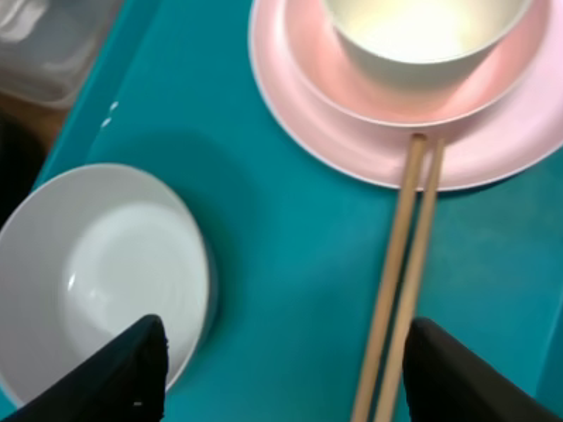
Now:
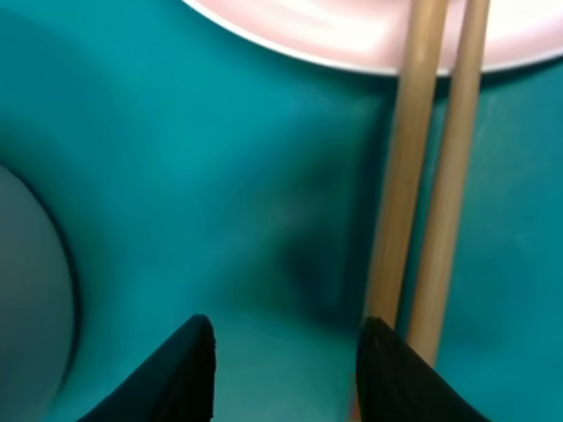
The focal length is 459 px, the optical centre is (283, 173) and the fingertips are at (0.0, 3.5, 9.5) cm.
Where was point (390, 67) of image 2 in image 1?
[395, 184]
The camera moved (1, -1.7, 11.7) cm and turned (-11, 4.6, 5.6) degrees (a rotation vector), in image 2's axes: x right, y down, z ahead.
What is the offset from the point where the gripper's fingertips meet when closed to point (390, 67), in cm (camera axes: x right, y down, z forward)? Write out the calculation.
Same point in image 1: (395, 184)
Lens distortion: small
Corrected for the turn = (395, 184) rotated by (11, -4.6, -5.6) degrees = (354, 87)
Disparity in x = 354 - 390 = -36 px
Pixels from centre = 354 - 283 = 71 px
Depth = (focal length * move right - pixels from centre * move ahead) / disparity = (459 * 1 - 71 * 11.7) / (-36) = (459 - 830.7) / (-36) = -371.7 / (-36) = 10.3 cm
Right of the camera = (x - centre x) * depth / focal length = (390 - 283) * 10.3 / 459 = 2.4 cm
Down from the camera = (y - centre y) * depth / focal length = (67 - 173) * 10.3 / 459 = -2.4 cm
From the fingertips = (right, down, depth) - fingertips = (2.4, -2.4, 10.3) - (0.0, 3.5, 9.5) = (2.4, -5.9, 0.8) cm
Would the fingertips close on that exact spot? no
